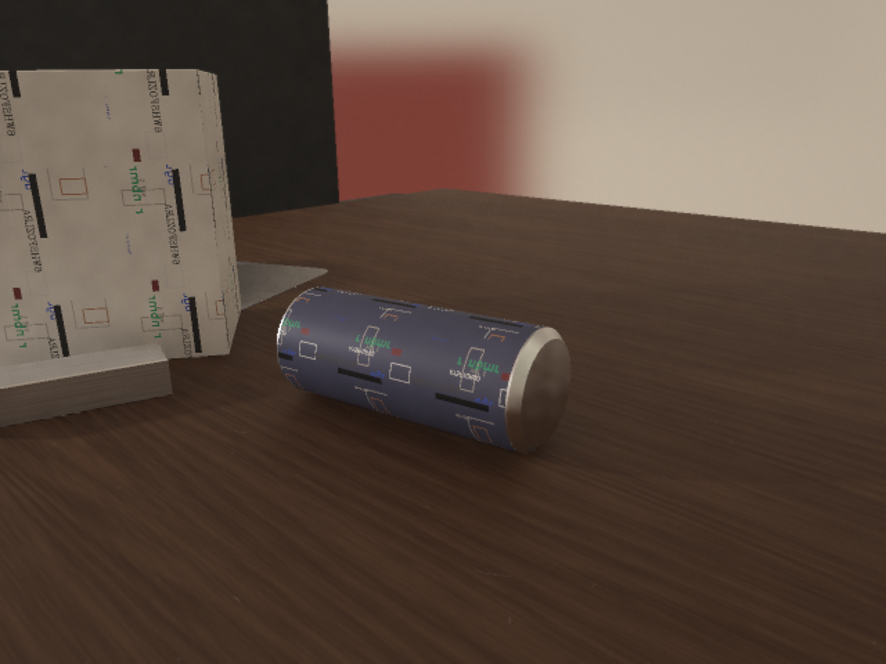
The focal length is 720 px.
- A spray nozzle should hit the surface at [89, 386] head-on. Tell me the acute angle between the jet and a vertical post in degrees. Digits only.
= 90
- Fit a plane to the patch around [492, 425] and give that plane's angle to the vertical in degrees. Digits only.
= 17
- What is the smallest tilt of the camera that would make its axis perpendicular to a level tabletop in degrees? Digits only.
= 72
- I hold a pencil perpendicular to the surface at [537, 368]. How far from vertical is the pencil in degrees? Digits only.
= 89
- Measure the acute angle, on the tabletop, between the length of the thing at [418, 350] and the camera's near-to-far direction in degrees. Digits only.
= 55
